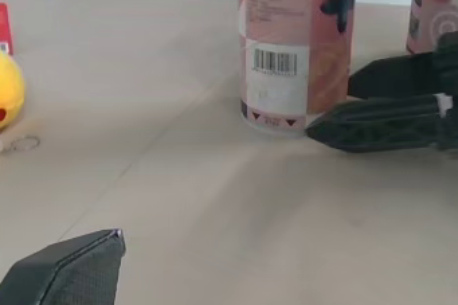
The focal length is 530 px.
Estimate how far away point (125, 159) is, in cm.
31.1
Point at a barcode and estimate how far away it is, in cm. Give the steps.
Pixel: (274, 63)
Endpoints: (254, 60), (296, 65)
Span in the image = sqrt((296 - 254)^2 + (65 - 60)^2) = 42 px
Actual span: about 2.4 cm
Depth = focal length * actual span / span in the image = 530 * 2.4 / 42 = 30.3 cm
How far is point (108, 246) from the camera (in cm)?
9.3
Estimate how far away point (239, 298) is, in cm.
21.0
